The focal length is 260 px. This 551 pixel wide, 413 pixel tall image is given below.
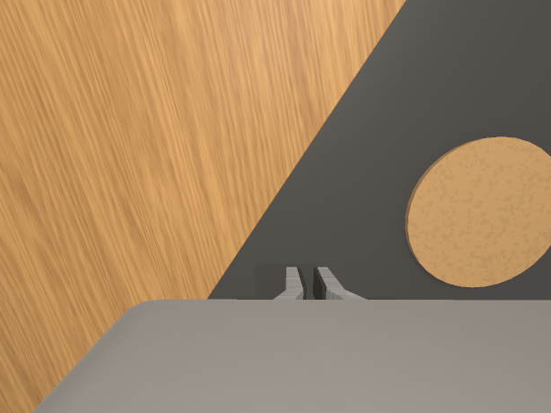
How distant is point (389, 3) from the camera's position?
159mm

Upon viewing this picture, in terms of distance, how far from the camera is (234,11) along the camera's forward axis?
157 mm

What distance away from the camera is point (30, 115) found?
164 millimetres

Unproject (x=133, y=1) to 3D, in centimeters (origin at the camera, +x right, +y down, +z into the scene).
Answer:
(-8.5, -12.1, 15.5)

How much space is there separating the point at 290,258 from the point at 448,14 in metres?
0.178

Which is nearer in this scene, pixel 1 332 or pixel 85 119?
pixel 85 119

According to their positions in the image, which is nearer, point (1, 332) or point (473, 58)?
point (473, 58)

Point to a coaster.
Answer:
[485,211]

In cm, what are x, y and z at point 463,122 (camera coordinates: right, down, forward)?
(12.0, -5.3, 17.3)

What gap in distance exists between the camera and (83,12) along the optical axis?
0.509 feet

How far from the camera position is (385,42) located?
0.163 meters

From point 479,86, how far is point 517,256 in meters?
0.120

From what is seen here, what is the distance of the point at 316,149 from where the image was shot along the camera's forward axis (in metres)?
0.173

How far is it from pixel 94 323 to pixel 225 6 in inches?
9.49

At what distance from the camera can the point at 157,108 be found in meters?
0.166

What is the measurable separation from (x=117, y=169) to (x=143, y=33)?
8.6cm

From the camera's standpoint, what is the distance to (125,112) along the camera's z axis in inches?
6.53
